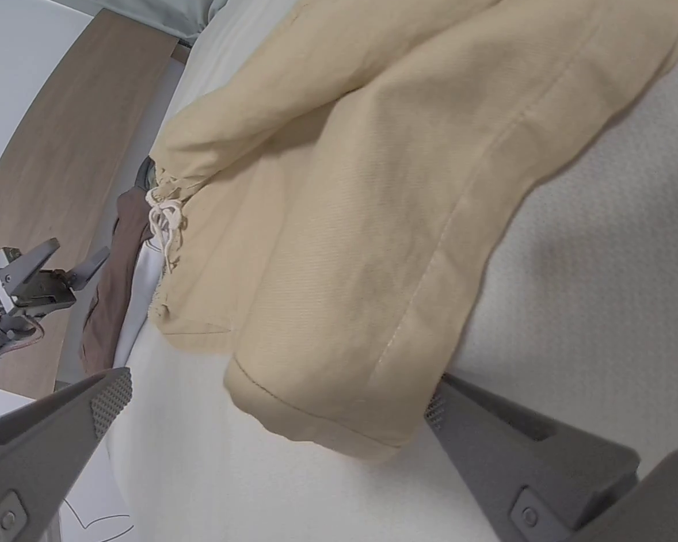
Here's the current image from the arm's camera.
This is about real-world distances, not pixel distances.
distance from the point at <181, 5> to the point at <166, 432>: 55.7in
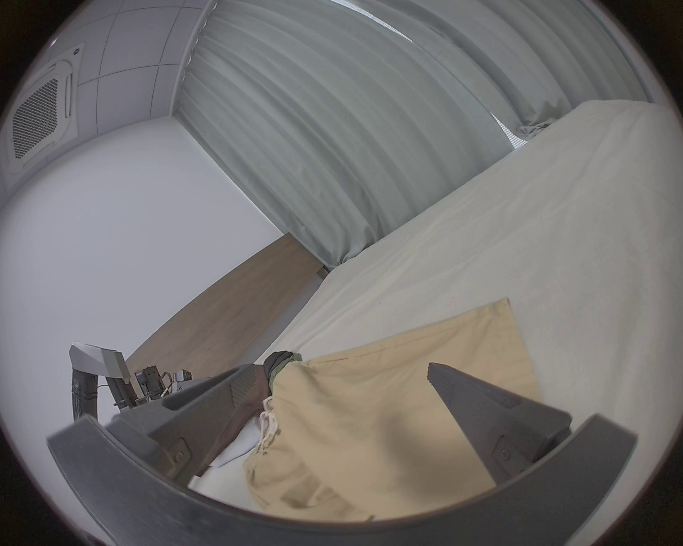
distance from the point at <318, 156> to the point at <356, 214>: 16.9in
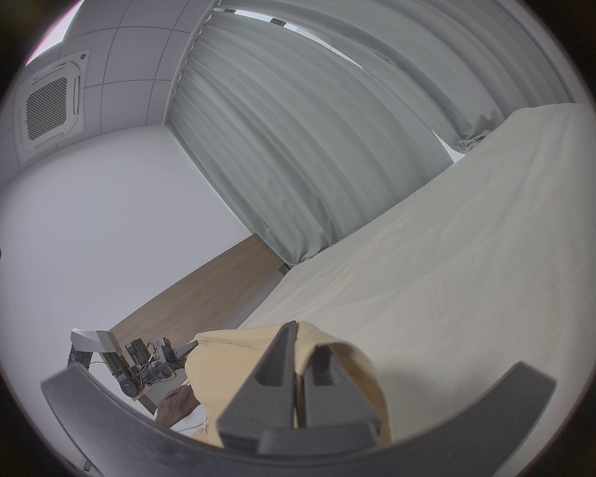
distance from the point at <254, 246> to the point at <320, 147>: 37.3in
